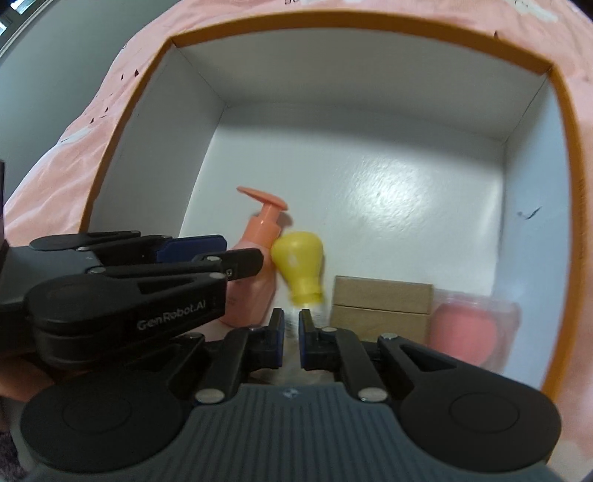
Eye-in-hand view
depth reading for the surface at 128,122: 17 cm
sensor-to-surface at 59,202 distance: 21 cm
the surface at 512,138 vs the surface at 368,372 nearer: the surface at 368,372
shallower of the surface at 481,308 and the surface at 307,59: the surface at 481,308
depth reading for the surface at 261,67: 20 cm
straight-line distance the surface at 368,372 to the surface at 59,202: 31 cm
